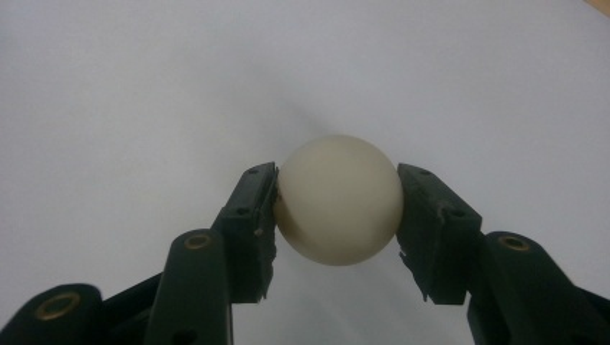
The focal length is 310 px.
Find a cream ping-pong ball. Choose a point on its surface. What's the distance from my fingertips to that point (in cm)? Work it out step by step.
Where the fingertips would meet: pixel (329, 190), depth ~ 11.2 cm
Cream ping-pong ball: pixel (337, 207), depth ~ 8.7 cm
Ahead = object depth - fingertip depth = 8.7 - 11.2 = -2.5 cm
Right of the fingertips ~ 0.0 cm
Down from the fingertips ~ 0.3 cm
Distance = sqrt(ahead**2 + right**2 + down**2) = sqrt((-2.5)**2 + 0.0**2 + 0.3**2) = 2.5 cm
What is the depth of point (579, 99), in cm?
24.7
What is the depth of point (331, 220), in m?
0.087
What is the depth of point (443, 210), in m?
0.074
